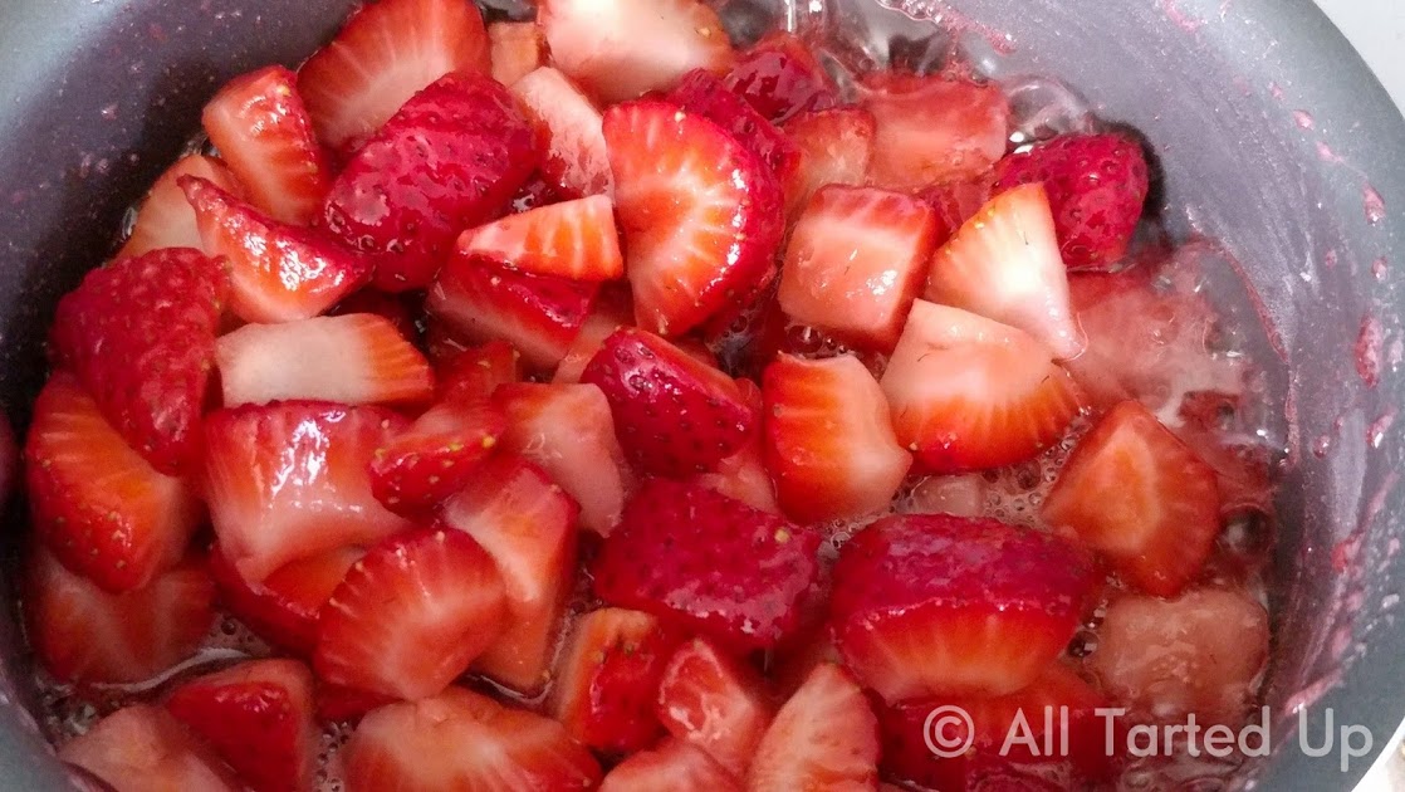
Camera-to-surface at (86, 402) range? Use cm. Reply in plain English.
The distance from the camera to the surface at (86, 402) is 19.8 cm.
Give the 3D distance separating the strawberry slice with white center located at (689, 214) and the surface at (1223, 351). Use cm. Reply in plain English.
The real-world distance between the strawberry slice with white center located at (689, 214) and the surface at (1223, 351) is approximately 7.3 cm.
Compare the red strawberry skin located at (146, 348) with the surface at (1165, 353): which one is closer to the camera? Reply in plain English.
Depth-wise, of the red strawberry skin located at (146, 348) and the surface at (1165, 353), the nearer is the red strawberry skin located at (146, 348).
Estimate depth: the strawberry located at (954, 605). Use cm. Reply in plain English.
The strawberry located at (954, 605) appears at a camera distance of 19.0 cm.
